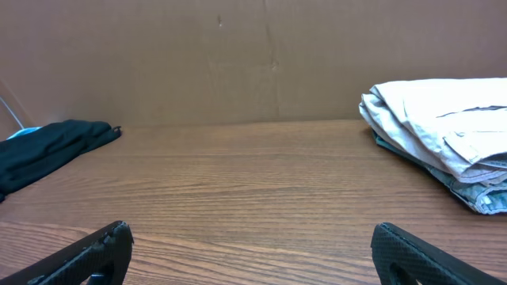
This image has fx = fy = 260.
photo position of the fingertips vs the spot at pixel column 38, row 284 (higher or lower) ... higher
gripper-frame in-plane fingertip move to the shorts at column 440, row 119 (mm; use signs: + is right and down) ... [249, 42]
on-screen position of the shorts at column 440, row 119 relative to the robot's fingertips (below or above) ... above
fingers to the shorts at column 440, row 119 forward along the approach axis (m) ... 0.250
